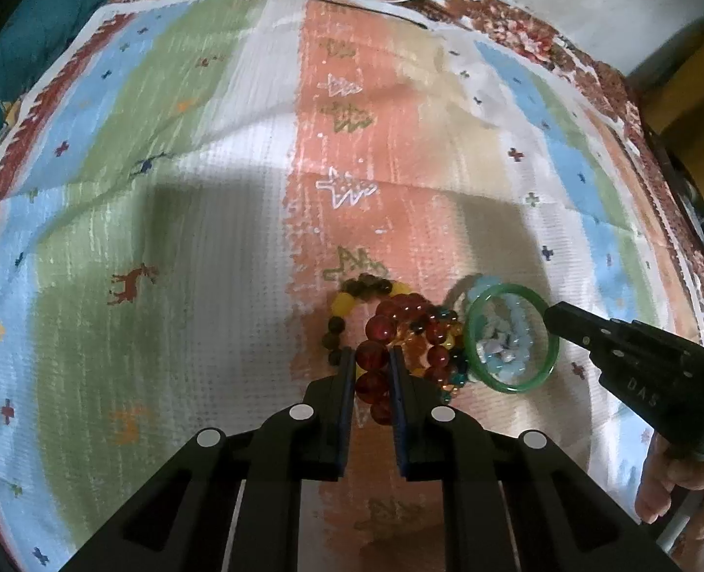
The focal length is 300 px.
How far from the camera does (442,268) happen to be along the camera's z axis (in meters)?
0.201

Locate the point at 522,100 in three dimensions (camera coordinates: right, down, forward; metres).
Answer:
(0.260, -0.291, 0.346)

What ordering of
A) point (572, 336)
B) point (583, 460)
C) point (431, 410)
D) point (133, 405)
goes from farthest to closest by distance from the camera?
point (583, 460), point (572, 336), point (133, 405), point (431, 410)

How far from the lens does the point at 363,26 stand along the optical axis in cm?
29.4

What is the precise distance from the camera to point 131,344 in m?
0.134

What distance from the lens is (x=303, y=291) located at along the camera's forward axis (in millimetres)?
171

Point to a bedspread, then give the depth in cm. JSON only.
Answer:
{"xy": [194, 157], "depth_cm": 16.5}

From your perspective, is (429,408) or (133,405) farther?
(133,405)

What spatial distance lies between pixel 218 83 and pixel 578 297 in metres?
0.394

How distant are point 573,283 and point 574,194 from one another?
13.4 centimetres

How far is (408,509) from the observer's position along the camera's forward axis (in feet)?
0.462

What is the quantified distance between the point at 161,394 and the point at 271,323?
0.076 m

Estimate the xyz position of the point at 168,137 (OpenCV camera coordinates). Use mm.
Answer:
(-140, -110, 175)

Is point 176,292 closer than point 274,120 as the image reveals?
Yes

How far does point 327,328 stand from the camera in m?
0.167

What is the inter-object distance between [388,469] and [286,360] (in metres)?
0.085

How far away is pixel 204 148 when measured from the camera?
0.552 feet

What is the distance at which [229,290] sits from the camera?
0.525 ft
